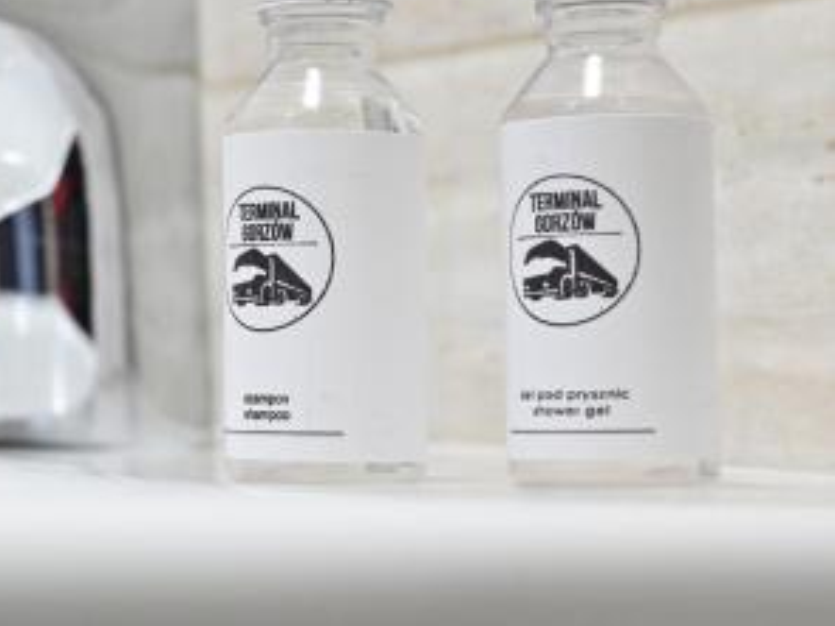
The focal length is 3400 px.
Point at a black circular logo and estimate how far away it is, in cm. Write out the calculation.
Position in the image: (573, 250)
Edge pixels: (570, 324), (573, 174)
Span in the image = √((573 - 570)² + (324 - 174)²) = 150 px
Real span ≈ 2.2 cm
Distance from the camera = focal length · real span / span in the image = 3400 · 2.2 / 150 = 49.9 cm
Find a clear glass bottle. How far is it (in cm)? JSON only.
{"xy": [609, 225], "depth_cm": 49.5}
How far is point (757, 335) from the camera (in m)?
0.574
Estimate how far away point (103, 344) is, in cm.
64.2
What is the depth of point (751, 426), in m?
0.575
